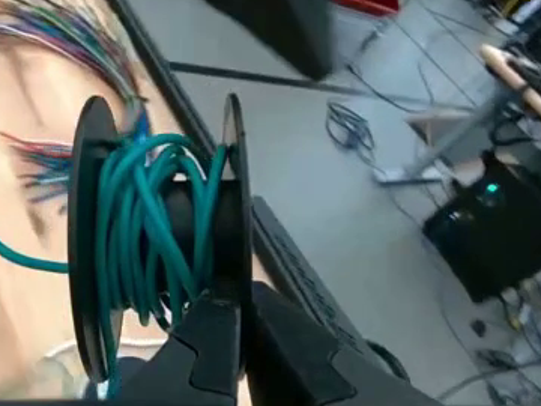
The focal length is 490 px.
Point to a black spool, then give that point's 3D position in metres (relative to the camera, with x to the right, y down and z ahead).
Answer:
(230, 230), at (-0.009, 0.006, 0.111)

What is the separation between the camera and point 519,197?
227.6 centimetres

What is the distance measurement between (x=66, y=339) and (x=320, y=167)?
2061 mm

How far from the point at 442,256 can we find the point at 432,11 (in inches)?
151.52

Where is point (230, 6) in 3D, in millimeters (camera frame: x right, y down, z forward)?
(-18, -86, 214)

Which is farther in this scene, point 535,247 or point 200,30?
point 200,30

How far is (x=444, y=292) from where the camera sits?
2274 millimetres

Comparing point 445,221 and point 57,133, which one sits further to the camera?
point 445,221

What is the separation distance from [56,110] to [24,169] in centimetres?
9.9

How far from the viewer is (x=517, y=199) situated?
228.1 centimetres

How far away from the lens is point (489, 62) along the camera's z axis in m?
2.205

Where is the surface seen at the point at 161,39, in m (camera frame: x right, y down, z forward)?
(-0.519, -0.772, 2.265)

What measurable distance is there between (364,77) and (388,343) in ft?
7.102

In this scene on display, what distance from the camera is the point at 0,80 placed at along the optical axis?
0.465 metres

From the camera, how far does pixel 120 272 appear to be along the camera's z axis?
11.3 cm

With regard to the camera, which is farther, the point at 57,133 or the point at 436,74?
the point at 436,74

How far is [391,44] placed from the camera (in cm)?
431.5

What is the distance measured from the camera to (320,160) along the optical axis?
94.36 inches
